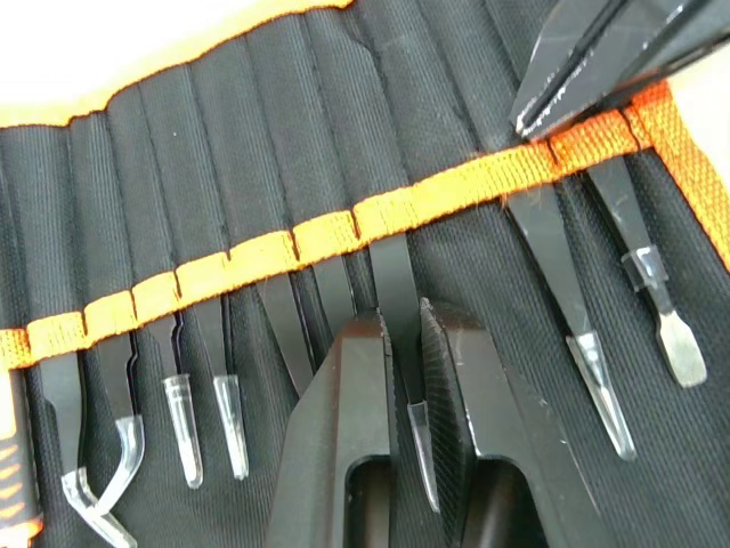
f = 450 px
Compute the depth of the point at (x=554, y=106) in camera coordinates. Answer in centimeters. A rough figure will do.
9 cm.

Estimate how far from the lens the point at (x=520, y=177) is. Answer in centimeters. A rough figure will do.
10 cm.

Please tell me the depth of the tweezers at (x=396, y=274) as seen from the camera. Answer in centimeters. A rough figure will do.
10 cm.

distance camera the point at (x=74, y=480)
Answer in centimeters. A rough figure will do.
11 cm.

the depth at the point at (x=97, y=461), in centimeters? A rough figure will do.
11 cm.

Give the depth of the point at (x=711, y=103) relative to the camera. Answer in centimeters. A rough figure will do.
10 cm.

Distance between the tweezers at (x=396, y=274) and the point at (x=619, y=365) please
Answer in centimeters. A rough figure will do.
5 cm.

